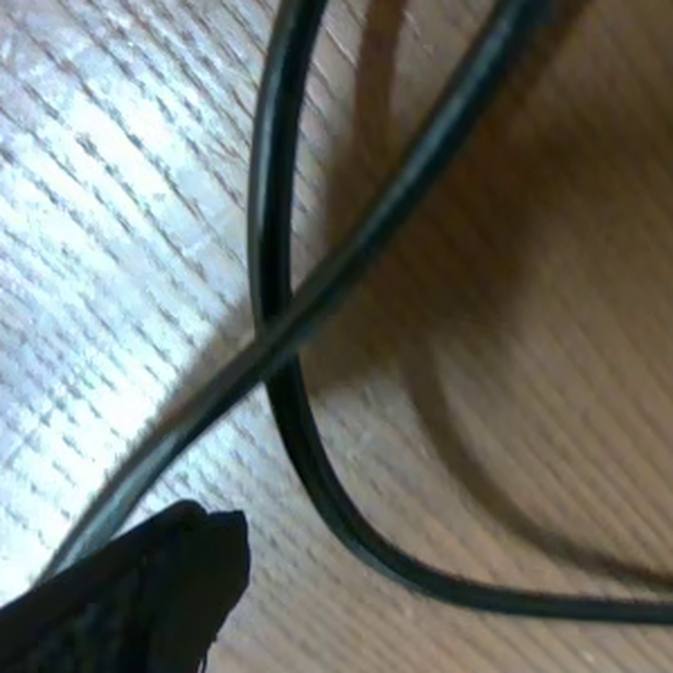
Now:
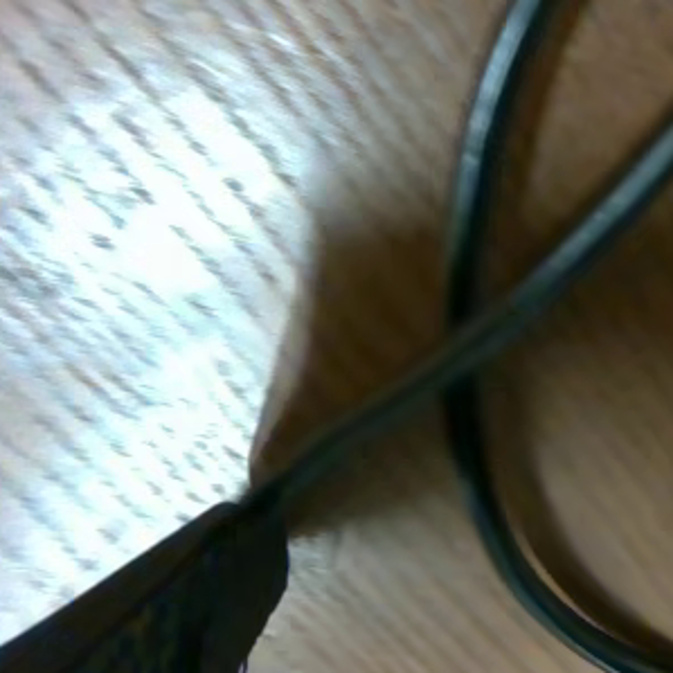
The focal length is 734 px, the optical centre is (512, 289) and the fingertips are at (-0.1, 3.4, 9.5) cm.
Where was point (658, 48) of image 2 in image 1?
[442, 21]
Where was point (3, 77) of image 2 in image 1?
out of view
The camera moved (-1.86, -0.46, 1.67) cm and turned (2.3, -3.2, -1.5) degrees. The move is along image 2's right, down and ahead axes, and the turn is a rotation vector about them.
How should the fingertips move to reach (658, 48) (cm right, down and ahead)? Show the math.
Match in image 1: (442, 21)
Lens distortion: small
Without the rotation = (442, 21) rotated by (-2.3, 3.2, 1.5) degrees = (490, 54)
Parallax in x = 490 - 658 = -168 px
Pixels from centre = 490 - 512 = -22 px
Depth = (focal length * move right - pixels from centre * move ahead) / parallax = (734 * (-1.86) - (-22) * 1.67) / (-168) = (-1365.24 - (-36.74)) / (-168) = -1328.5 / (-168) = 7.9 cm
Right of the camera = (x - centre x) * depth / focal length = (658 - 512) * 7.9 / 734 = 1.6 cm
Down from the camera = (y - centre y) * depth / focal length = (48 - 289) * 7.9 / 734 = -2.6 cm
From the fingertips = (right, down, depth) - fingertips = (1.6, -2.6, 7.9) - (-0.1, 3.4, 9.5) = (1.7, -6.0, -1.6) cm
Is that point where the fingertips would close? no
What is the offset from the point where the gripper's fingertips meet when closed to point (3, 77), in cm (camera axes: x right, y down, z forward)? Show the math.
Match in image 1: out of view, so can't triangulate
Depth by eye ≈ 7.9 cm
Right of the camera = (x - centre x) * depth / focal length = (3 - 512) * 7.9 / 734 = -5.5 cm
Down from the camera = (y - centre y) * depth / focal length = (77 - 289) * 7.9 / 734 = -2.3 cm
From the fingertips = (right, down, depth) - fingertips = (-5.5, -2.3, 7.9) - (-0.1, 3.4, 9.5) = (-5.4, -5.7, -1.6) cm
Is that point where the fingertips would close? no
